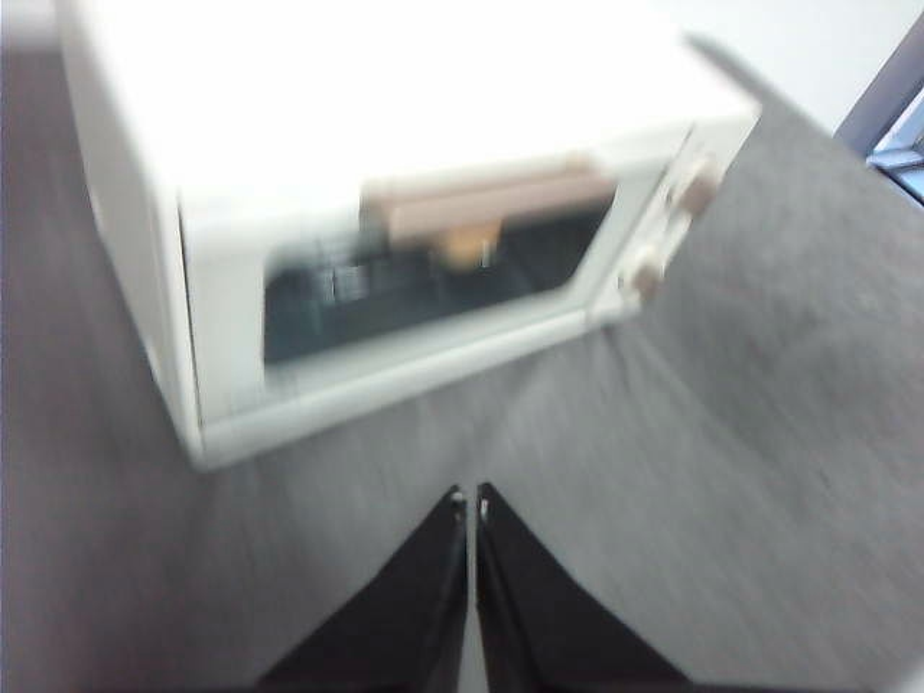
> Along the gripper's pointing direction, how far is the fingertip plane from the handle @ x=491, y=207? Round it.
20 centimetres
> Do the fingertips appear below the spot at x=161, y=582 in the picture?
no
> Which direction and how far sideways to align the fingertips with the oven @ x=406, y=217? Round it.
left: 3 centimetres
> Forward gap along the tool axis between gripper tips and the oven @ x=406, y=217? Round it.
17 centimetres
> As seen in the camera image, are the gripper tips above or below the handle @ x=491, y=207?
below
